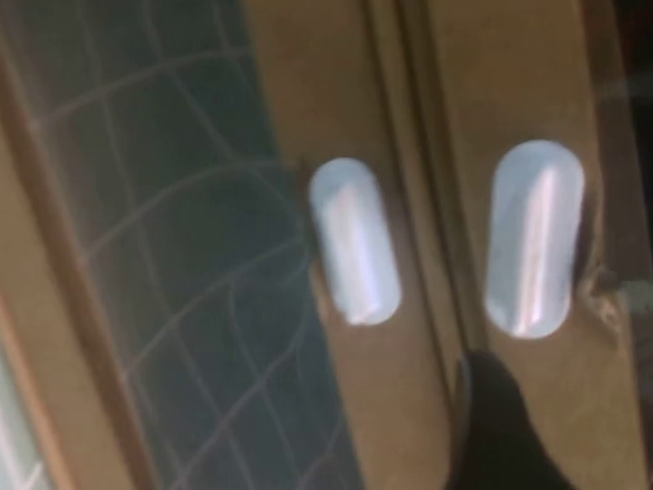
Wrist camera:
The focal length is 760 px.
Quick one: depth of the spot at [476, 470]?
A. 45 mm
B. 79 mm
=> B
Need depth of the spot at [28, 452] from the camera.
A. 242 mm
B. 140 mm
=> A
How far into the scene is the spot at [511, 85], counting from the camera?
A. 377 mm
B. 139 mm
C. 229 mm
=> B
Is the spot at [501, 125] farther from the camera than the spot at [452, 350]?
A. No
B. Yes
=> A
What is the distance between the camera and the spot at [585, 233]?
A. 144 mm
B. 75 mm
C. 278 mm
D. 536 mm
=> A
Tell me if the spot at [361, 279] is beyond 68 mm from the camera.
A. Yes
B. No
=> A
